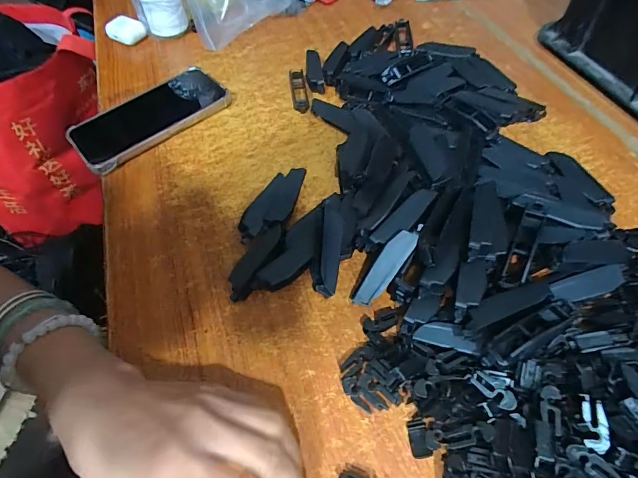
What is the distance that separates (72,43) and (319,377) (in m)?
0.589

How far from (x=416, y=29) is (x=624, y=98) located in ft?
0.852

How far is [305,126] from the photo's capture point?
419mm

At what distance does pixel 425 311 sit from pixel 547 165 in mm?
194

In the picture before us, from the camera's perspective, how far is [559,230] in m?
0.291

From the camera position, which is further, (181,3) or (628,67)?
(181,3)

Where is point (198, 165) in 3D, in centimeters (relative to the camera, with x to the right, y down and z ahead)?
(-12.2, -7.5, 39.3)

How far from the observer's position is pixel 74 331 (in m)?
0.268

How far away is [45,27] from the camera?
0.686 meters

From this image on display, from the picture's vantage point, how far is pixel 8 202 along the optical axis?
0.635m

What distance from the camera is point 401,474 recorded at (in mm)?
234

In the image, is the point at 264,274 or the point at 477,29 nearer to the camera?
the point at 264,274

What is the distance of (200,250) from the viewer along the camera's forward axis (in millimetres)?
334

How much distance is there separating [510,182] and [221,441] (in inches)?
11.70

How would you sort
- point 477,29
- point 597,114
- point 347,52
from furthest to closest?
point 477,29, point 347,52, point 597,114

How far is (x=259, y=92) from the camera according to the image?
17.91 inches

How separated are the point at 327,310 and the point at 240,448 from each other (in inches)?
4.72

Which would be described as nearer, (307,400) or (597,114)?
(307,400)

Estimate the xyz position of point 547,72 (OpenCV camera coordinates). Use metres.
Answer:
(0.263, -0.192, 0.446)

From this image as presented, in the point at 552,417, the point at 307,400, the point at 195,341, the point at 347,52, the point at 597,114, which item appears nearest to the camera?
the point at 552,417

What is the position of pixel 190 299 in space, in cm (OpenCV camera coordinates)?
(-10.2, 4.8, 30.9)

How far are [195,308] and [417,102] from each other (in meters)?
0.286

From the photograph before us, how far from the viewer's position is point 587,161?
0.373 m
